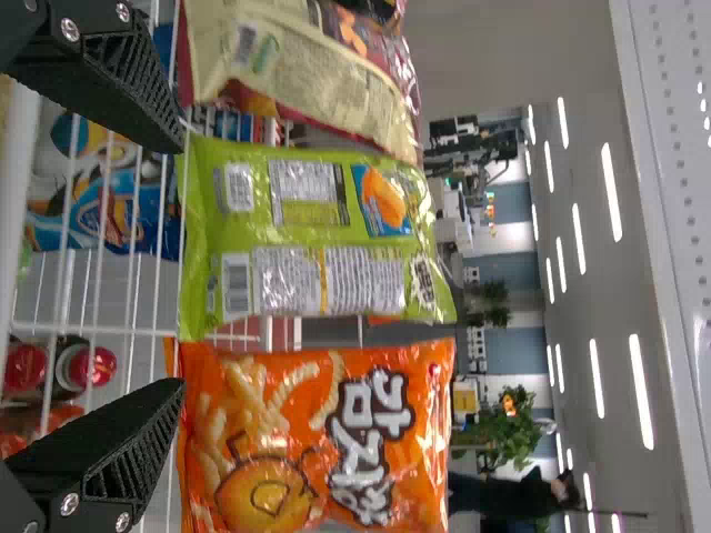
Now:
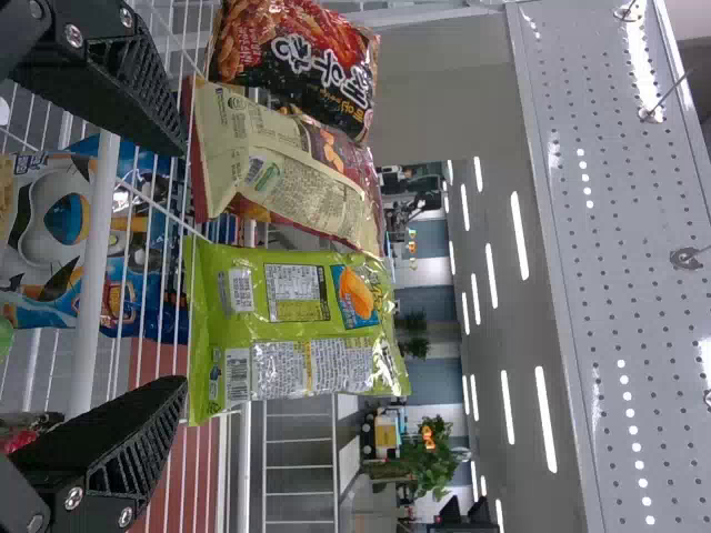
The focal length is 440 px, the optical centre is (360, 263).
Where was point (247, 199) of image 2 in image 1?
[246, 87]
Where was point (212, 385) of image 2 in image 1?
[209, 297]
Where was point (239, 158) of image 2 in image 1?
[227, 27]
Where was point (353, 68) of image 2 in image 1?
out of view
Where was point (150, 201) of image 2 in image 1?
hidden
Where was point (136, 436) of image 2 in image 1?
on the gripper
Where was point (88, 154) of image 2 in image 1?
hidden
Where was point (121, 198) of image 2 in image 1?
hidden
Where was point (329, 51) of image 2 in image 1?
out of view
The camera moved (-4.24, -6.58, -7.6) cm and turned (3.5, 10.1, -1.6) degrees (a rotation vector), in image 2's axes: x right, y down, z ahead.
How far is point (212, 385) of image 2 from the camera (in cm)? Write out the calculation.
Same point in image 1: (209, 297)
Lens distortion: small
Without the rotation = (209, 297) rotated by (-3.5, -10.1, 1.6) degrees = (113, 322)
Disparity in x = 113 - 212 = -99 px
Pixels from centre = 113 - 360 = -247 px
Depth = (focal length · move right - pixels from centre · move ahead) / disparity = (440 · (-4.24) - (-247) · (-7.6)) / (-99) = (-1865.6 - 1877.2) / (-99) = -3742.8 / (-99) = 37.8 cm
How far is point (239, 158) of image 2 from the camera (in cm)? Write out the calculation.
Same point in image 1: (227, 27)
Lens distortion: small
Without the rotation = (227, 27) rotated by (-3.5, -10.1, 1.6) degrees = (149, 41)
Disparity in y = 41 - 158 = -117 px
Pixels from centre = 41 - 263 = -222 px
Depth = (focal length · move down - pixels from centre · move ahead) / disparity = (440 · (-6.58) - (-222) · (-7.6)) / (-117) = (-2895.2 - 1687.2) / (-117) = -4582.4 / (-117) = 39.2 cm
